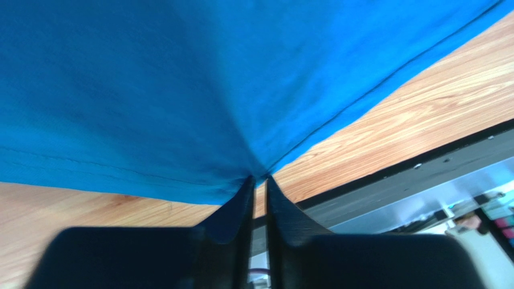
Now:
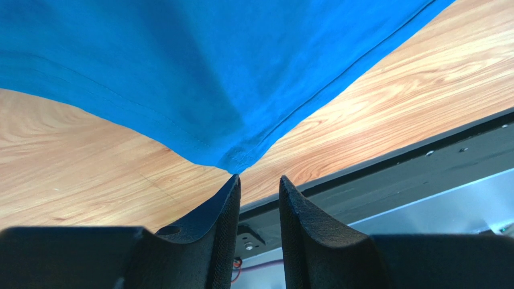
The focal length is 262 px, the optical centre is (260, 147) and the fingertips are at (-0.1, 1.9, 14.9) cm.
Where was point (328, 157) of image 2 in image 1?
[317, 182]
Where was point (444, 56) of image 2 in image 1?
[466, 82]
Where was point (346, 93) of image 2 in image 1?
[354, 124]
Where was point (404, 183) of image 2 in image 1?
[385, 192]
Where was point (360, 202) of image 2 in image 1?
[341, 212]
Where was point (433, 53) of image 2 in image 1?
[456, 80]
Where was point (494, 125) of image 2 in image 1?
[480, 137]
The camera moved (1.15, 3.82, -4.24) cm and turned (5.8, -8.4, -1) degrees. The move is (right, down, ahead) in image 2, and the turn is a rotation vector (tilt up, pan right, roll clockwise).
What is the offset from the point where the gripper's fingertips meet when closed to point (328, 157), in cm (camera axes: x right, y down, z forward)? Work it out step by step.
Same point in image 1: (317, 182)
Lens distortion: small
Corrected for the turn = (317, 182) rotated by (-5.8, 8.4, 1) degrees = (360, 213)
Parallax in y = 213 - 157 = 56 px
Pixels from centre = 213 - 147 = 66 px
Depth = (focal length * move down - pixels from centre * move ahead) / parallax = (262 * 3.82 - 66 * (-4.24)) / 56 = (1000.84 - (-279.84)) / 56 = 1280.68 / 56 = 22.9 cm
Right of the camera = (x - centre x) * depth / focal length = (328 - 260) * 22.9 / 262 = 5.9 cm
Down from the camera = (y - centre y) * depth / focal length = (157 - 147) * 22.9 / 262 = 0.9 cm
Offset = (right, down, depth) - fingertips = (5.9, 0.9, 22.9) - (-0.1, 1.9, 14.9) = (6.0, -1.0, 8.0) cm
Between the fingers? no
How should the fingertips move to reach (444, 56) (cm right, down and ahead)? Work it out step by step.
Same point in image 1: (466, 82)
Lens distortion: small
Corrected for the turn = (466, 82) rotated by (-5.8, 8.4, 1) degrees = (532, 107)
Parallax in x = 532 - 444 = 88 px
Pixels from centre = 532 - 260 = 272 px
Depth = (focal length * move right - pixels from centre * move ahead) / parallax = (262 * 1.15 - 272 * (-4.24)) / 88 = (301.3 - (-1153.28)) / 88 = 1454.58 / 88 = 16.5 cm
Right of the camera: about 11.8 cm
Down from the camera: about -5.8 cm
Offset = (right, down, depth) - fingertips = (11.8, -5.8, 16.5) - (-0.1, 1.9, 14.9) = (11.9, -7.7, 1.6) cm
Between the fingers? no
